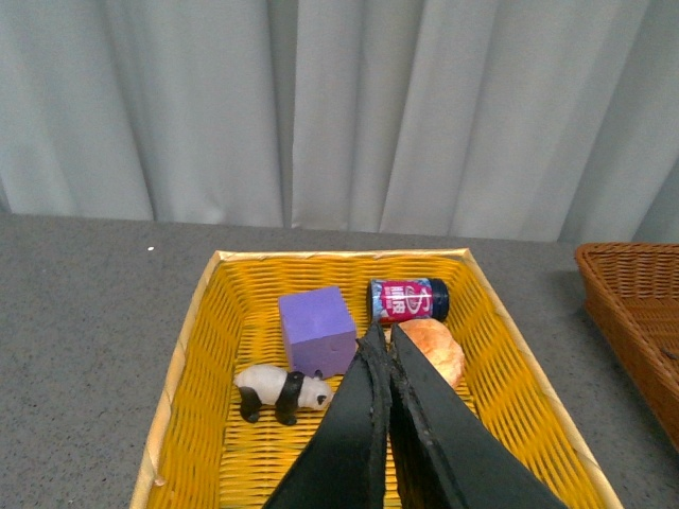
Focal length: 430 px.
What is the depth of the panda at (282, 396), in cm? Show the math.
Real span ≈ 4.5 cm
Opposite edges: (281, 423), (284, 370)
Span in the image = sqrt((284 - 281)^2 + (423 - 370)^2) = 53 px
Depth = focal length * real span / span in the image = 430 * 4.5 / 53 = 36.5 cm
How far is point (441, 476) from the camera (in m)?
0.061
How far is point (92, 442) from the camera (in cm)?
33.5
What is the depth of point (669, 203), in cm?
58.4
